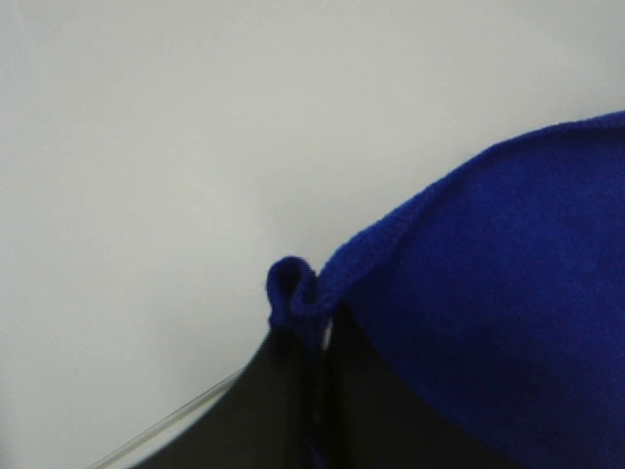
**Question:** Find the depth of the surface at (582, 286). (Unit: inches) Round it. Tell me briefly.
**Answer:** Maybe 7 in.

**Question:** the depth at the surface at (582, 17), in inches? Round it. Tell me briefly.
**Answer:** Looks like 11 in.

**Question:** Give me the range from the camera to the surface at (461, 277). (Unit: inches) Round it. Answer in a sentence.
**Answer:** The camera is 7 in from the surface at (461, 277).

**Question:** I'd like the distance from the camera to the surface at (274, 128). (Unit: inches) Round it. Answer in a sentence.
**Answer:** I'd estimate 12 in.

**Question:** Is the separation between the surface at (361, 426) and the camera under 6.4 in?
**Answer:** Yes.

